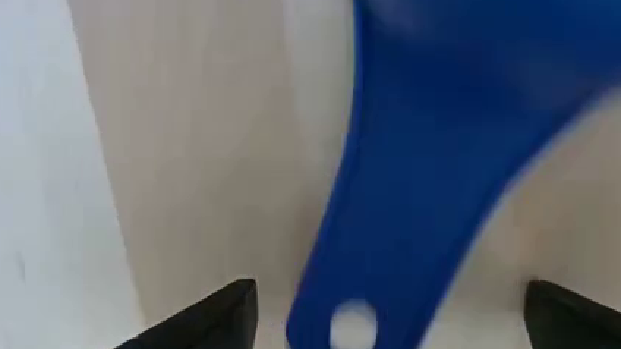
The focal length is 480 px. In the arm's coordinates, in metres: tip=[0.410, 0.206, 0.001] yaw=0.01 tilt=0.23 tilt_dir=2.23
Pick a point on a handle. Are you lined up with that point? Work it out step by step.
Handle: pixel (363, 291)
Where the gripper would land: (389, 289)
Gap right in the picture ≈ -0.006 m
Gap up in the picture ≈ -0.001 m
Picture right, in the arm's axes = (cos(yaw), sin(yaw)) = (cos(0.01), sin(0.01)) = (1.000, 0.010)
Picture up, in the arm's axes = (-sin(yaw), cos(yaw)) = (-0.010, 1.000)
Move = gap right · picture right + gap up · picture up = -0.006 · (1.000, 0.010) + (-0.001) · (-0.010, 1.000) = (-0.006, -0.001) m
New position = tip + move = (0.410, 0.206) + (-0.006, -0.001) = (0.404, 0.205) m
Length of the move = √((-0.006)² + (-0.001)²) = 0.006 m
Lined up (within 0.02 m)? 0.006 < 0.02, so yes
